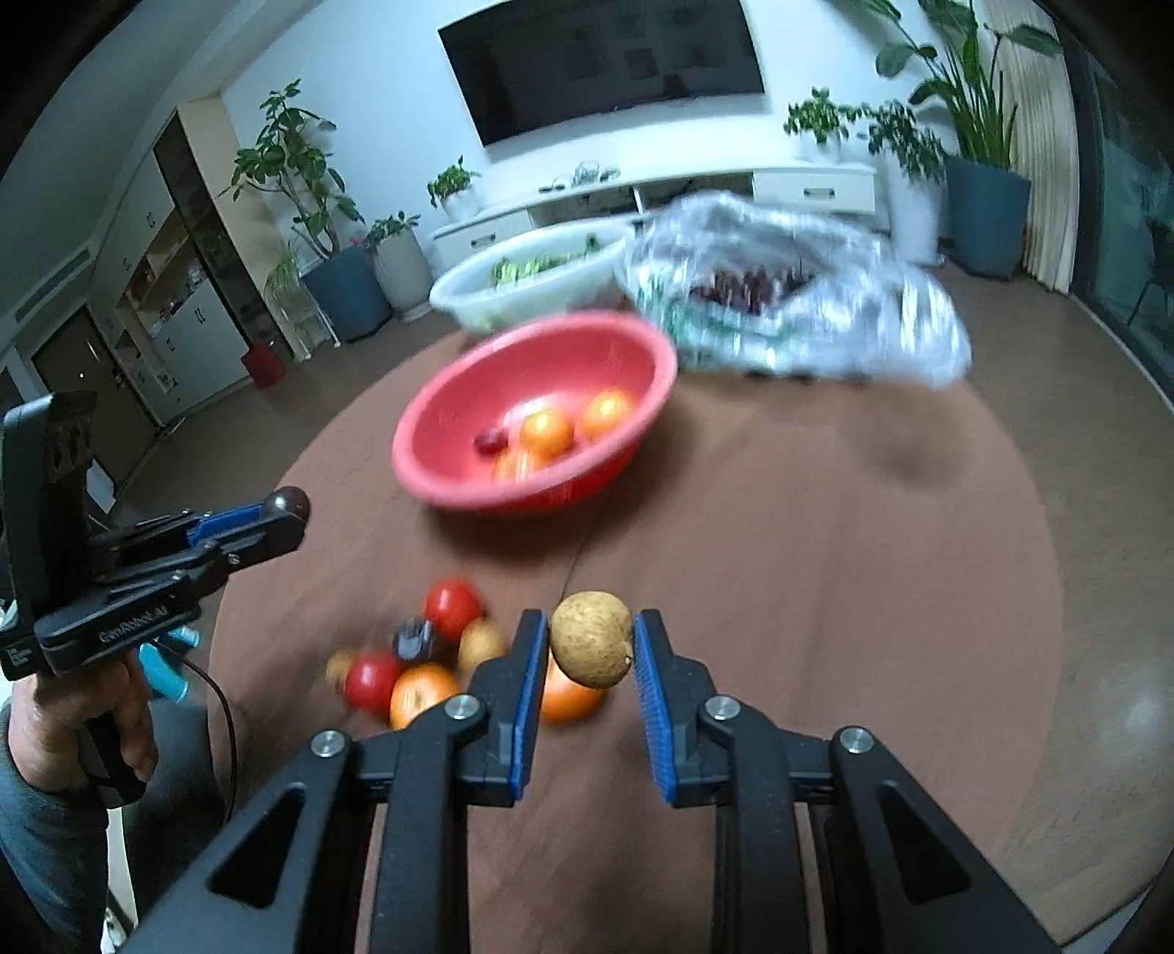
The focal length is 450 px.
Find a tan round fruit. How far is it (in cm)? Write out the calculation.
Pixel: (588, 624)
Edge pixels: (591, 591), (591, 687)
Size in the image = 687 - 591 = 96 px
Actual size ~ 2.5 cm
Depth = focal length * actual size / size in the image = 450 * 2.5 / 96 = 11.7 cm
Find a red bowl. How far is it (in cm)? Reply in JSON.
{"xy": [560, 362], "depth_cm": 34.5}
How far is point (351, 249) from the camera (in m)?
1.840
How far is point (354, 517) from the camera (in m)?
0.345
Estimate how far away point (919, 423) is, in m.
0.241
